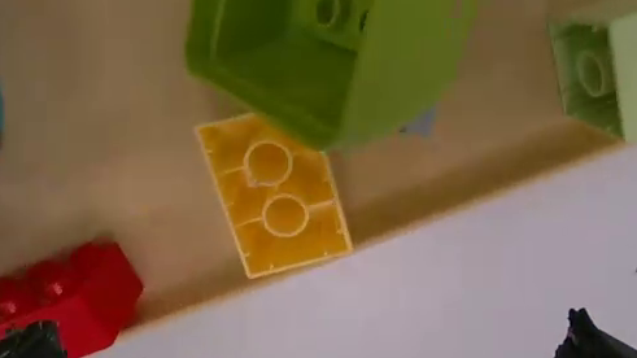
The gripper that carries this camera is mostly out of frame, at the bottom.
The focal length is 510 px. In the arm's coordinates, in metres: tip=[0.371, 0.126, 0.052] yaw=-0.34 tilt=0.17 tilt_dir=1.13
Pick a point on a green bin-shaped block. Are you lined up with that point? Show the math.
Green bin-shaped block: pixel (426, 8)
Where the gripper would land: (305, 231)
Error right in the image ≈ 0.023 m
Error up in the image ≈ 0.062 m
Image right, in the arm's axes = (cos(yaw), sin(yaw)) = (cos(-0.34), sin(-0.34)) = (0.943, -0.333)
Image up, in the arm's axes = (-sin(yaw), cos(yaw)) = (0.333, 0.943)
Move = error right · image right + error up · image up = 0.023 · (0.943, -0.333) + 0.062 · (0.333, 0.943) = (0.042, 0.051) m
Target = tip + move = (0.371, 0.126) + (0.042, 0.051) = (0.413, 0.177) m
Distance to move = √(0.042² + 0.051²) = 0.066 m
Lined up (within 0.02 m)? 0.066 ≥ 0.02, so no
